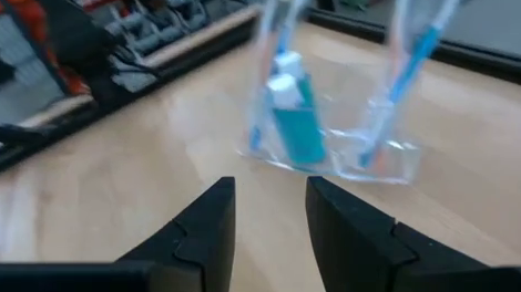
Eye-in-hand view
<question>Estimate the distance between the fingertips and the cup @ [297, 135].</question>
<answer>0.224m</answer>
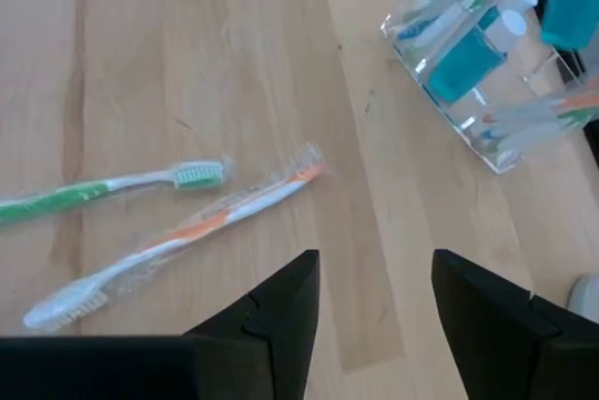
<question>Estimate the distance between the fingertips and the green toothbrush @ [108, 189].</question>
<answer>0.176m</answer>
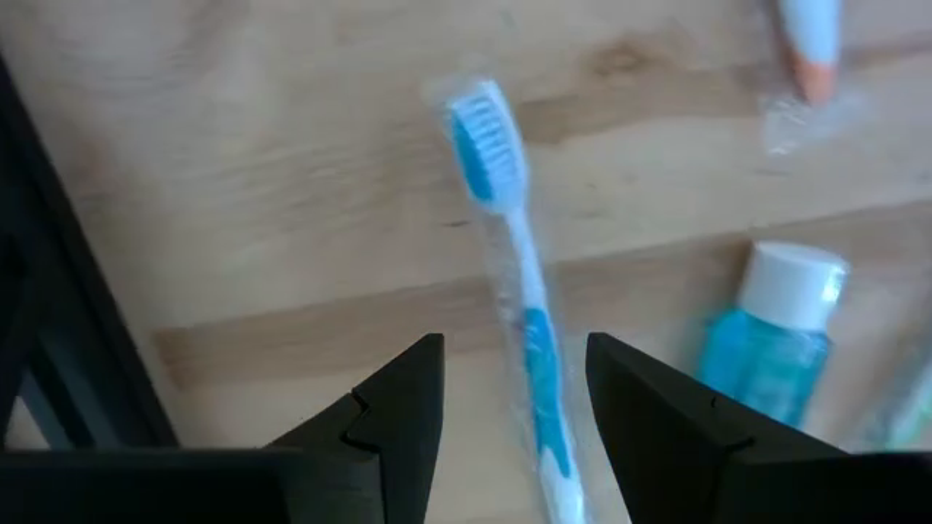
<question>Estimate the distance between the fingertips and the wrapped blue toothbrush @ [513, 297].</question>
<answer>0.040m</answer>
